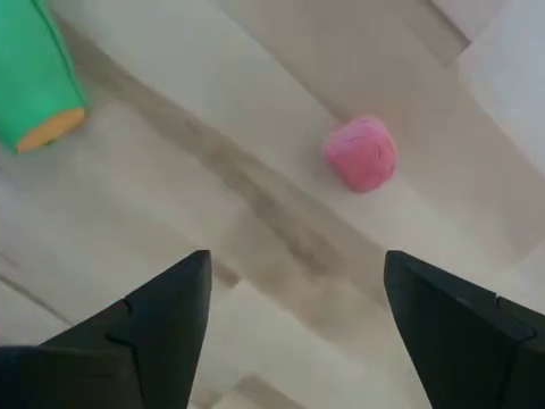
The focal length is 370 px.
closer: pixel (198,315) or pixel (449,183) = pixel (198,315)
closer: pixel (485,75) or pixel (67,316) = pixel (485,75)
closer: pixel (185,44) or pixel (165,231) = pixel (185,44)
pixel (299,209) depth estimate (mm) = 190
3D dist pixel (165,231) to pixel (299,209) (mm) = 70
